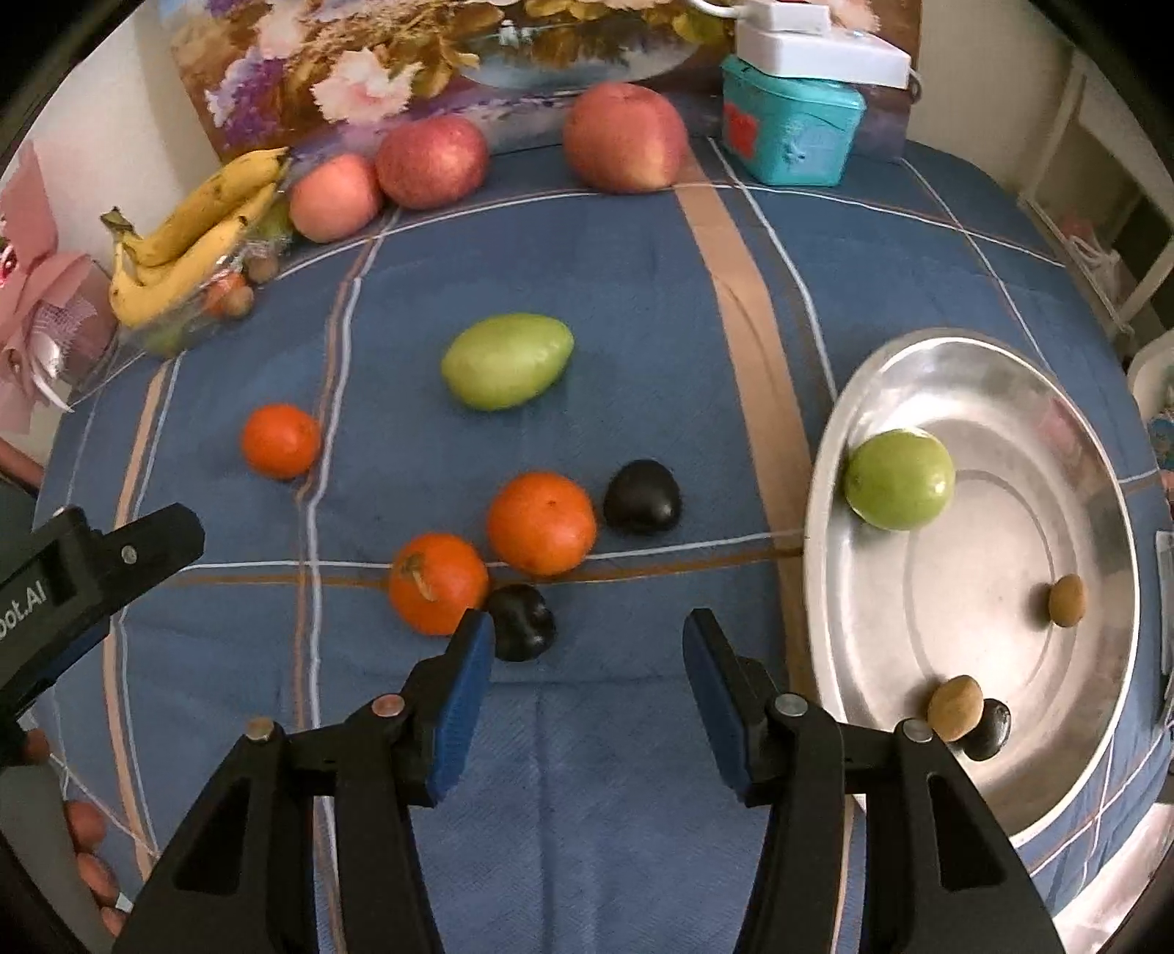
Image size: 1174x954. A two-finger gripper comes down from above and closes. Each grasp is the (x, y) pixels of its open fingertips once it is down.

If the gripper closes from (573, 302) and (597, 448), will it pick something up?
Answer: No

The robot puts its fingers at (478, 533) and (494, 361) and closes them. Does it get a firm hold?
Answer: No

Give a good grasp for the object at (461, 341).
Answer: [[422, 376], [619, 371]]

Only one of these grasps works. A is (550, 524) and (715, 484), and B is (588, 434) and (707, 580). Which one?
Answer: B

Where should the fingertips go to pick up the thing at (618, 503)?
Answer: [[641, 591], [642, 425]]

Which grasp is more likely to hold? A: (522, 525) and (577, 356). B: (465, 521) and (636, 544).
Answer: B

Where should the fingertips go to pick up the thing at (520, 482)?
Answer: [[511, 631], [579, 440]]

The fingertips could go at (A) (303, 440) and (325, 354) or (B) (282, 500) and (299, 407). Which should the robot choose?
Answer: B

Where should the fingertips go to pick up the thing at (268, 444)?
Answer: [[238, 462], [354, 437]]

